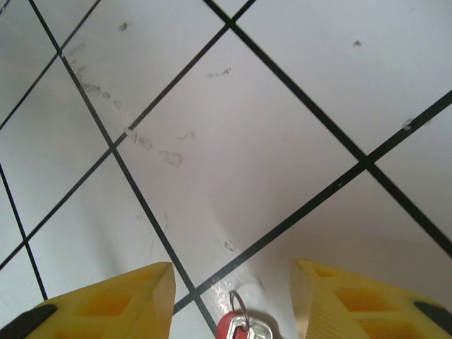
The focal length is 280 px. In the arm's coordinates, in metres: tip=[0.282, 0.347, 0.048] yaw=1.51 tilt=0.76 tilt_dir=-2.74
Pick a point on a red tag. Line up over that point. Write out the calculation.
Red tag: at (224, 321)
Spot straight below the gripper: (262, 262)
Error right in the picture ≈ -0.020 m
Error up in the picture ≈ -0.027 m
Picture right, in the arm's axes = (cos(yaw), sin(yaw)) = (cos(1.51), sin(1.51)) = (0.061, 0.998)
Picture up, in the arm's axes = (-sin(yaw), cos(yaw)) = (-0.998, 0.061)
Move = error right × picture right + error up × picture up = -0.020 × (0.061, 0.998) + (-0.027) × (-0.998, 0.061) = (0.026, -0.022) m
New position = tip + move = (0.282, 0.347) + (0.026, -0.022) = (0.308, 0.325) m
Length of the move = √(0.026² + (-0.022)²) = 0.034 m
Already lined up (within 0.02 m)? 0.034 ≥ 0.02, so no
